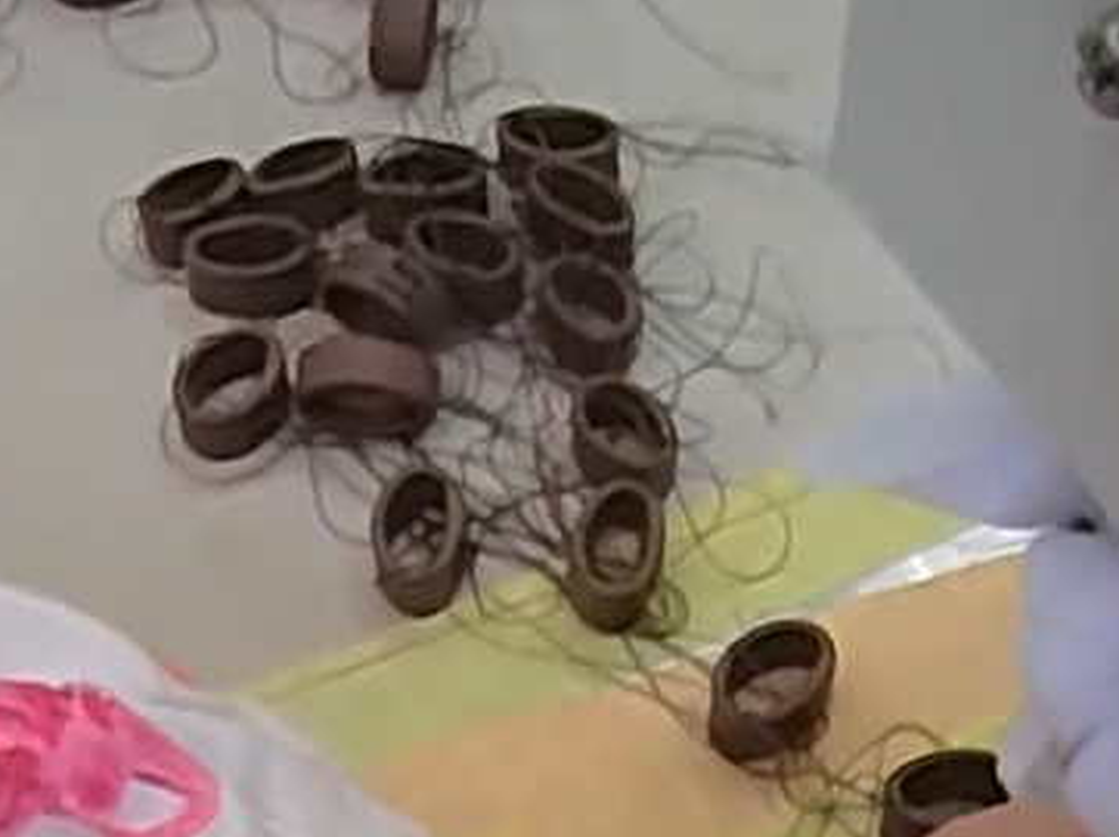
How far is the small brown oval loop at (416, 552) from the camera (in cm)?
29.3
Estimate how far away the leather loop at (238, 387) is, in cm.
30.6
